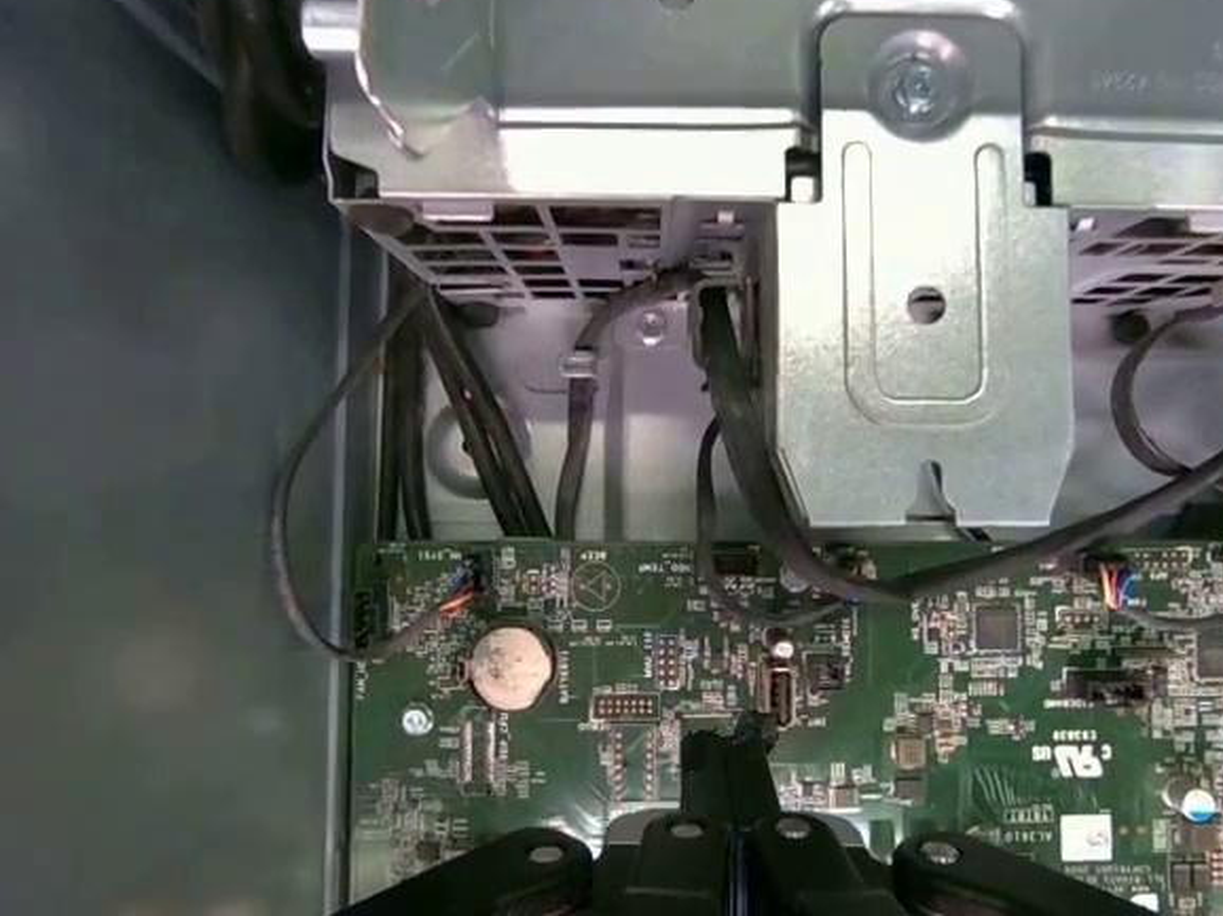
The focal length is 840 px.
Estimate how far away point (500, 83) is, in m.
0.136
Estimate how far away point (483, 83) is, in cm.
13.1
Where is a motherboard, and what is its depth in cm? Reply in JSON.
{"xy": [1008, 713], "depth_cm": 21.4}
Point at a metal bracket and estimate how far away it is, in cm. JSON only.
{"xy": [919, 335], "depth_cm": 13.6}
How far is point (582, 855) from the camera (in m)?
0.104
